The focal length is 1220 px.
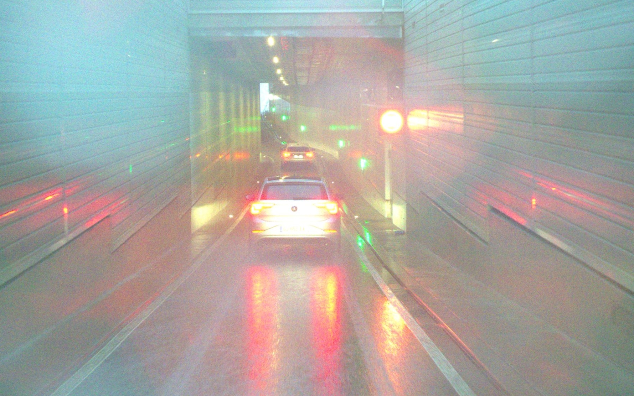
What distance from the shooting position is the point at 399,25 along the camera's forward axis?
89.9 feet

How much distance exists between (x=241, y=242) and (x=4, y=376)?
11.8 m

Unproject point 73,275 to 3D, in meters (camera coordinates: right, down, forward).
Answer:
(-2.51, 0.79, 12.59)

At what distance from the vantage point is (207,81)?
96.5 feet

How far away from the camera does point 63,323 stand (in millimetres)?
12085

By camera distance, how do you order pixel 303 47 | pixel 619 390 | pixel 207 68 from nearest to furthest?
pixel 619 390 < pixel 207 68 < pixel 303 47

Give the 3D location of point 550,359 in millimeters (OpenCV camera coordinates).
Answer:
(1973, 1361, 10331)

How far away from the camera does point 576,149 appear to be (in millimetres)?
11373

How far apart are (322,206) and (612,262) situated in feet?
38.6

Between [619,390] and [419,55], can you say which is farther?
[419,55]

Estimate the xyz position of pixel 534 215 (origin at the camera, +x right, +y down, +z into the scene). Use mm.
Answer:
(2362, 195, 13278)

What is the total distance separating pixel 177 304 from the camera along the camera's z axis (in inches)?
594

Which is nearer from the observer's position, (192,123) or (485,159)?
(485,159)

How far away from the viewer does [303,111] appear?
21.1m

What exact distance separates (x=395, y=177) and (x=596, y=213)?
78.8ft

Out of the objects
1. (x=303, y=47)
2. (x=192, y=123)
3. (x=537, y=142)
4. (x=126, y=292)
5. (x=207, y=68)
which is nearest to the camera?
(x=537, y=142)

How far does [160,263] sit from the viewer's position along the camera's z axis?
19.9m

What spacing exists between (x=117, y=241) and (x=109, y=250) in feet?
1.62

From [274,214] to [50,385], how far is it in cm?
1256

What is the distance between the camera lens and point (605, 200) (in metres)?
9.90

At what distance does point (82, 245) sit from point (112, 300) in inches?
80.1

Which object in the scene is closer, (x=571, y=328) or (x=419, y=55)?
(x=571, y=328)

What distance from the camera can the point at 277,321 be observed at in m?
21.2
